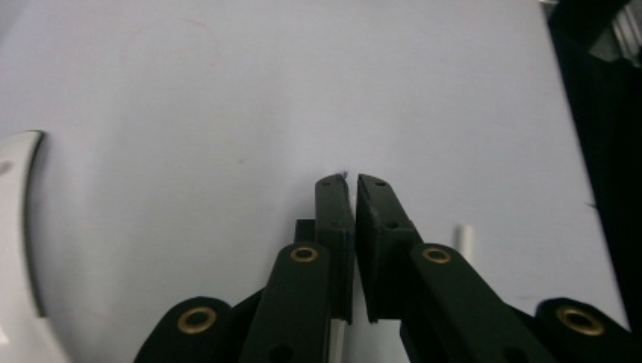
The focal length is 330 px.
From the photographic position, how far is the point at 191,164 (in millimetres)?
121

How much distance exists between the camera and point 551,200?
0.118 meters

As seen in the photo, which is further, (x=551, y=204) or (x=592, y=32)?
(x=592, y=32)

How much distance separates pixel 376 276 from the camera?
0.235 ft

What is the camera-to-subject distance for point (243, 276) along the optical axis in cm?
10.6

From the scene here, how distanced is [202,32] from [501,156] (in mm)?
136

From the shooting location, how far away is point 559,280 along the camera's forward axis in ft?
0.353

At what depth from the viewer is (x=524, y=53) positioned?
0.145 meters

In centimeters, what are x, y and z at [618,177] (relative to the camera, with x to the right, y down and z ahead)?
(17.0, -0.2, 18.6)

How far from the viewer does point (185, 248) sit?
0.109m

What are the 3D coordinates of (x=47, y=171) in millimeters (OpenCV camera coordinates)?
(-99, -4, 118)

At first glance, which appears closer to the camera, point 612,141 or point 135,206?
point 135,206

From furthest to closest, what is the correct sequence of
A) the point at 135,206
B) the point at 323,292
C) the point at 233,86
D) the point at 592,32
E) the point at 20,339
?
the point at 592,32 > the point at 233,86 > the point at 135,206 > the point at 20,339 > the point at 323,292

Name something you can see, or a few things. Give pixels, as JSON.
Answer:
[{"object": "thin white straw", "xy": [338, 342]}]

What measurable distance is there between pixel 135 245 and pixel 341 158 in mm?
77

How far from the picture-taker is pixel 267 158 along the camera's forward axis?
12.2 cm

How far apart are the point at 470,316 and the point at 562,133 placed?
0.378 feet
